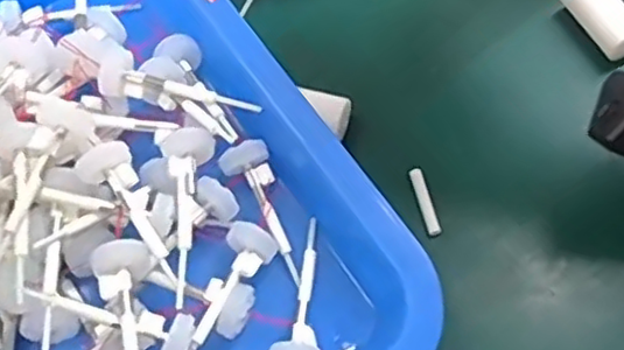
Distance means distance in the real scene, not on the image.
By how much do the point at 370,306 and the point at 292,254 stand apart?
0.125ft

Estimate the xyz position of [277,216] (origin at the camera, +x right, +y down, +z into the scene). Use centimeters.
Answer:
(-1.5, 1.7, 30.9)

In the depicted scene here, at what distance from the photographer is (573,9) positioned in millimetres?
346

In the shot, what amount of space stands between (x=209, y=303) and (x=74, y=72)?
0.389 ft

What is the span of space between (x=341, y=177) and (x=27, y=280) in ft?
0.41

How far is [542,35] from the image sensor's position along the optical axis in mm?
353

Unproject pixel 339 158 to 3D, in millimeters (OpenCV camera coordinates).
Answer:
(11, -7, 291)

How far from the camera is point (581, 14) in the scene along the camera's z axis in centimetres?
34.3

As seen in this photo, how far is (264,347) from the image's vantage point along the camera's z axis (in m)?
0.29

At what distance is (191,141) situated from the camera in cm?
29.8

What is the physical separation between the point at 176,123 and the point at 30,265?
3.20 inches

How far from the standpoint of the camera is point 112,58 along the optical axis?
12.26 inches

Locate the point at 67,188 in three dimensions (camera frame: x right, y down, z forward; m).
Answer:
(-0.094, 0.005, 0.286)

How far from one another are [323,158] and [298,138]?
0.047ft

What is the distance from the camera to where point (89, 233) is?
0.30m

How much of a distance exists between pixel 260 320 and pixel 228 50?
0.12m

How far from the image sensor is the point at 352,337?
0.965ft

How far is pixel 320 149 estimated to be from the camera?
0.29 meters
